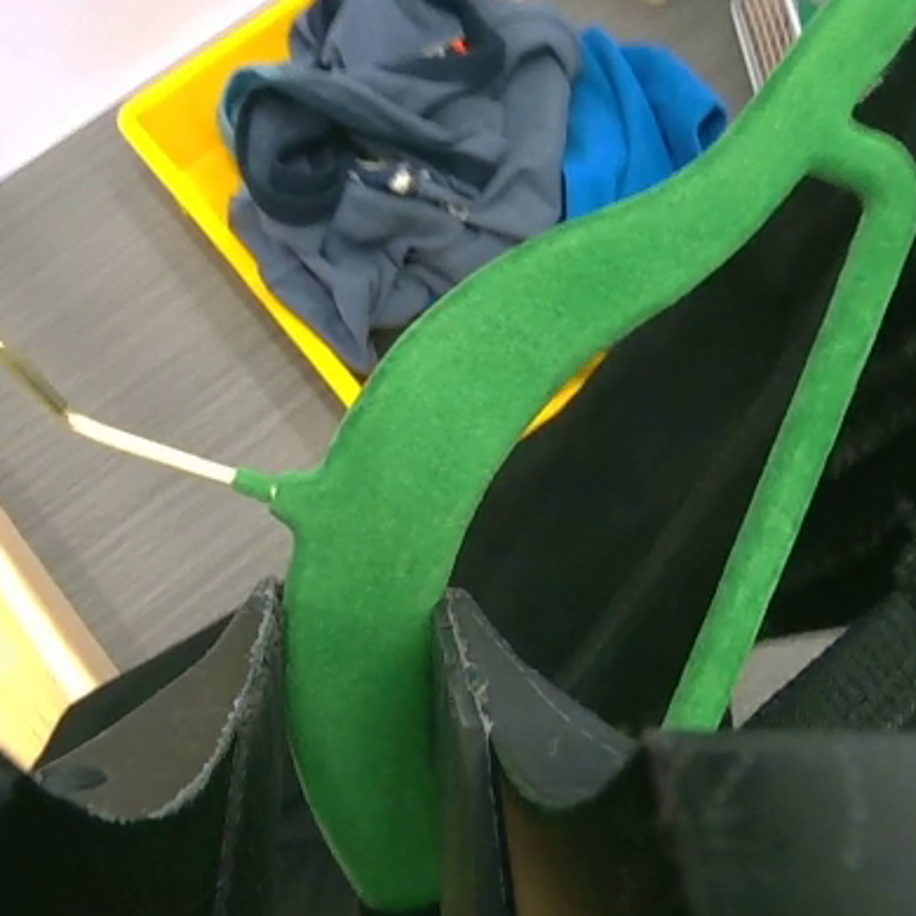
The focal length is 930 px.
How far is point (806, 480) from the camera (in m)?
0.129
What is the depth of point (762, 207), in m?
0.120
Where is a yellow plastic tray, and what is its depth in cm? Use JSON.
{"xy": [170, 125], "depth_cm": 61.7}
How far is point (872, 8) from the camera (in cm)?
11.5
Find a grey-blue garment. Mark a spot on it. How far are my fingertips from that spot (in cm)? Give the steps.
Where the fingertips would meet: pixel (368, 597), depth ≈ 14.9 cm
Grey-blue garment: pixel (400, 149), depth ≈ 47.8 cm
Ahead = object depth - fingertip depth = 47.8 - 14.9 = 32.9 cm
Right of the fingertips ≈ 0.9 cm
Down from the fingertips ≈ -19.2 cm
Straight-line distance = √(ahead² + right² + down²) = √(32.9² + 0.9² + (-19.2)²) = 38.1 cm
